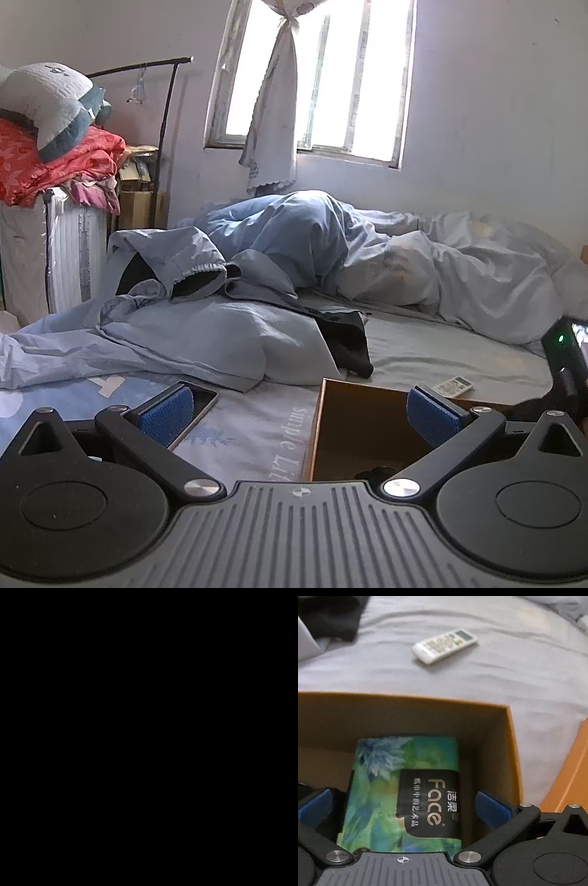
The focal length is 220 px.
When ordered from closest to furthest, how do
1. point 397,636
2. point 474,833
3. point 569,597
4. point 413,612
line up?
point 474,833 < point 397,636 < point 413,612 < point 569,597

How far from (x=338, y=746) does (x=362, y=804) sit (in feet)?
0.304

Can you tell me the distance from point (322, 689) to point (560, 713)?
1.200ft

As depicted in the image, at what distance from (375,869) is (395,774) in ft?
0.426

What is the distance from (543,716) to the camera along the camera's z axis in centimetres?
31.6

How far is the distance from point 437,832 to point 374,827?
4.6cm

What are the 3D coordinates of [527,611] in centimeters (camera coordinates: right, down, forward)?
(23.7, -33.3, 49.8)

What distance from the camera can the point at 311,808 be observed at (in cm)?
9.1

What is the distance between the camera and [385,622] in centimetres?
37.9

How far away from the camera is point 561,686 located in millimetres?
361

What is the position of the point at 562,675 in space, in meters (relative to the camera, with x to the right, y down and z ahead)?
(0.237, -0.123, 0.381)

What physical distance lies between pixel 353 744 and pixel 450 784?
0.362ft

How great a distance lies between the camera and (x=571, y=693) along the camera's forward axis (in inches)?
14.08

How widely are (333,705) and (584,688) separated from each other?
0.433 metres

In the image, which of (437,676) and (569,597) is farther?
(569,597)

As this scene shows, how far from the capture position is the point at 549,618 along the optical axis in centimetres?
50.9

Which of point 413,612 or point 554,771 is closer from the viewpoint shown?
point 554,771

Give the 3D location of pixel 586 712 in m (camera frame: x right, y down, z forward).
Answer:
(0.260, -0.047, 0.340)

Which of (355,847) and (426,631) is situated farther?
(426,631)

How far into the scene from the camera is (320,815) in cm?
9.9

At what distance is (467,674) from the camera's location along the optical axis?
334mm

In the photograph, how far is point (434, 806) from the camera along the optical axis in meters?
0.166

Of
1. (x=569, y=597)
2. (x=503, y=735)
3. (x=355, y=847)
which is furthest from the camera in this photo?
(x=569, y=597)
